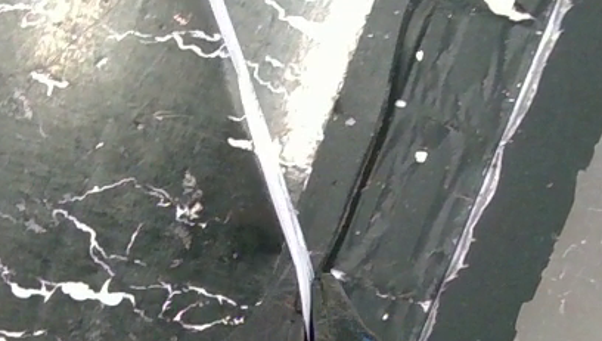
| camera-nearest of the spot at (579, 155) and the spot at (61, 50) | the spot at (61, 50) |
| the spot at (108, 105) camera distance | 30.6 cm |
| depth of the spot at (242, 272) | 32.9 cm |
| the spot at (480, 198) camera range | 34.6 cm |
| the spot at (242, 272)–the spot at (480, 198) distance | 13.5 cm |
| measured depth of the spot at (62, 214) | 30.9 cm |
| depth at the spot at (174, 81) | 31.0 cm |
